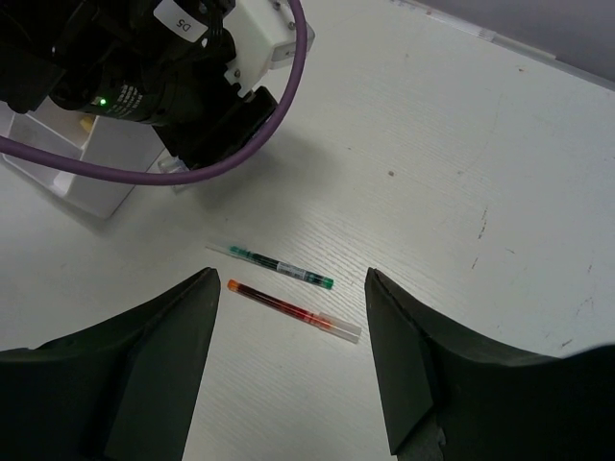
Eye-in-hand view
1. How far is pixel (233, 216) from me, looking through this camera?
414 mm
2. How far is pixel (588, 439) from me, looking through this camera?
39 mm
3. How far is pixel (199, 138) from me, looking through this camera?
312 mm
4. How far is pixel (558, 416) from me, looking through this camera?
43 mm
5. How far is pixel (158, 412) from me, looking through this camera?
92 mm
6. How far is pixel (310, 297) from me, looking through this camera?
380 mm
